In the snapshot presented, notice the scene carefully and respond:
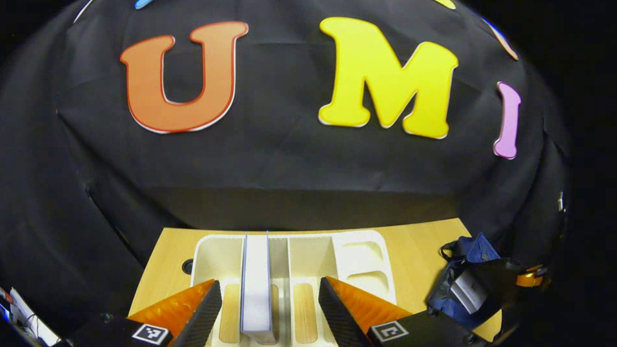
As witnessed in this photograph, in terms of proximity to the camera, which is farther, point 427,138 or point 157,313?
point 427,138

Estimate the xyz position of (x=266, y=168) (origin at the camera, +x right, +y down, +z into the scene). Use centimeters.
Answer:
(-9.3, -1.5, 44.5)

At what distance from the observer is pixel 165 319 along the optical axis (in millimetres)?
60

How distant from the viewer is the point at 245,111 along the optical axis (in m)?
0.380

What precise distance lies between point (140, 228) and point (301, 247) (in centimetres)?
54.9

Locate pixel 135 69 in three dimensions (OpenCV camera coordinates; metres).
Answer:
(-0.360, -0.290, 0.269)

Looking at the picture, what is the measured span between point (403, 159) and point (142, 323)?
563 millimetres

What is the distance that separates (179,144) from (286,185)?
273mm

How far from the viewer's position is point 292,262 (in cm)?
36.9

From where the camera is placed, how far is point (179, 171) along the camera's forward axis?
1.348ft

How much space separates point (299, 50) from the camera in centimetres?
33.7

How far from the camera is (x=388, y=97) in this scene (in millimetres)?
401

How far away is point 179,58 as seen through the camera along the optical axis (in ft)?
0.962

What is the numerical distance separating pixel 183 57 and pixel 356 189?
0.531 m

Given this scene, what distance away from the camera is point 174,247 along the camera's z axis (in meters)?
0.426

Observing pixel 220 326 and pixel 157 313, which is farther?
pixel 220 326

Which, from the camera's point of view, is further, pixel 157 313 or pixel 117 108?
pixel 117 108

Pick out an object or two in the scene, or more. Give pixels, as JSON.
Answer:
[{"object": "small square black-and-white marker", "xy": [150, 333]}]
